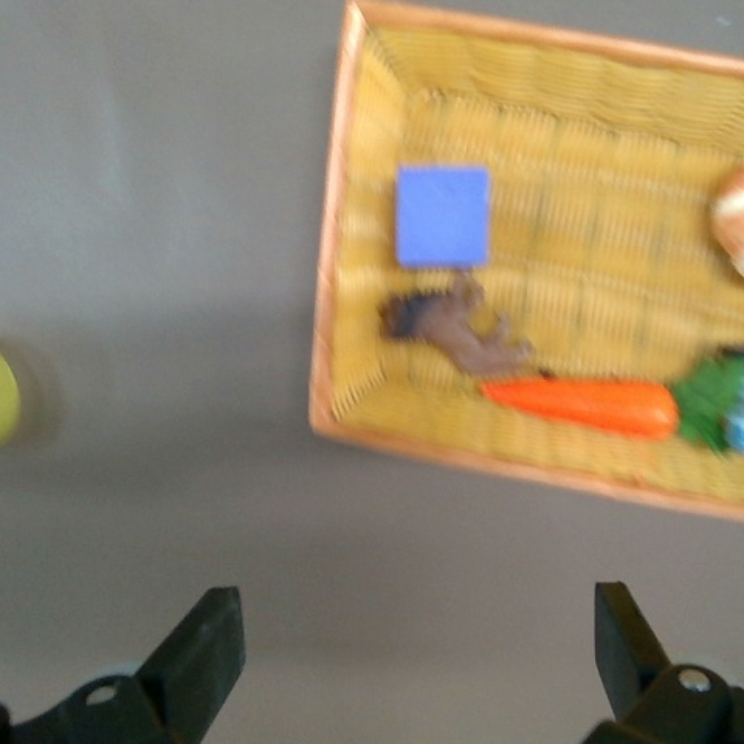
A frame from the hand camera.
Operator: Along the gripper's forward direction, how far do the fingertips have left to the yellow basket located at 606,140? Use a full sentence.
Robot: The gripper's remaining advance to be level with the yellow basket located at 606,140 is 0.293 meters.
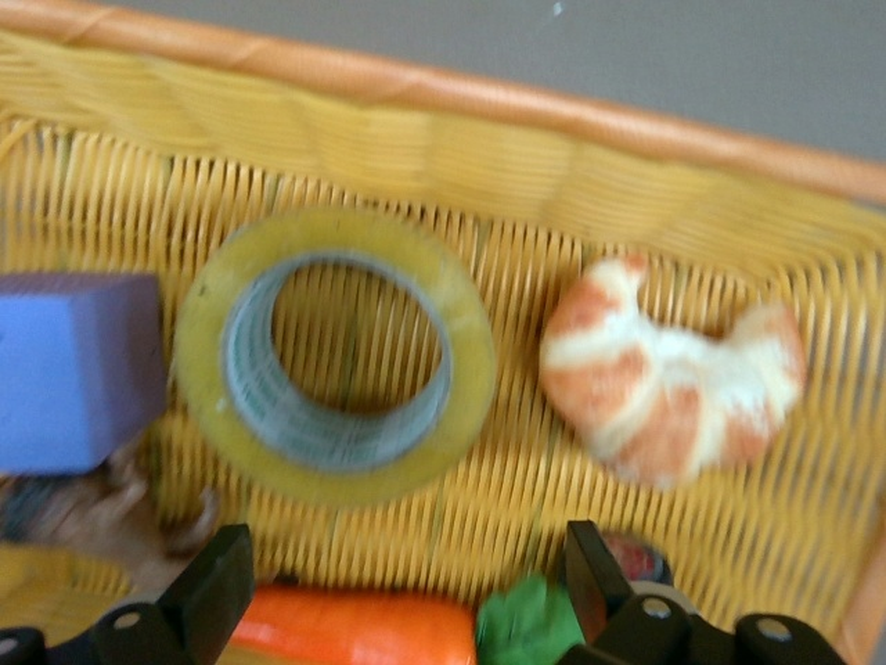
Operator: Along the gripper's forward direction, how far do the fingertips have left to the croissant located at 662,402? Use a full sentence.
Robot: The gripper's remaining advance to be level with the croissant located at 662,402 is 0.031 meters.
